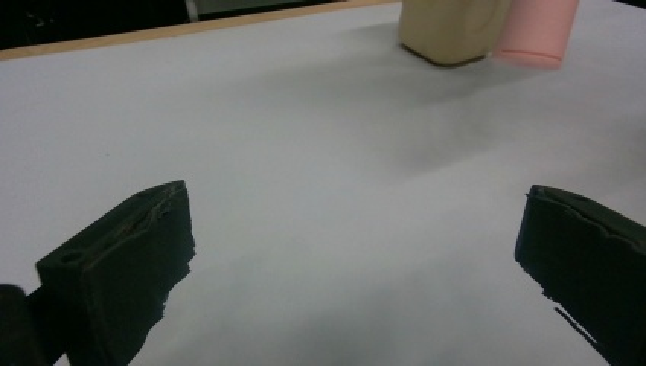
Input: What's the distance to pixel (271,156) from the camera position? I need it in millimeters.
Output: 223
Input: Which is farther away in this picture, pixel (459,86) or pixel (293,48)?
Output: pixel (293,48)
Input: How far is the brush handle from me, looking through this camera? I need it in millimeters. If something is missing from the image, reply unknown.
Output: unknown
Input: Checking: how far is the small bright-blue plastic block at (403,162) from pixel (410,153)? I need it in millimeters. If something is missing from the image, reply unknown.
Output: unknown
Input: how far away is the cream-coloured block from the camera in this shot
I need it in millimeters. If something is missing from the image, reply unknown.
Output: 296
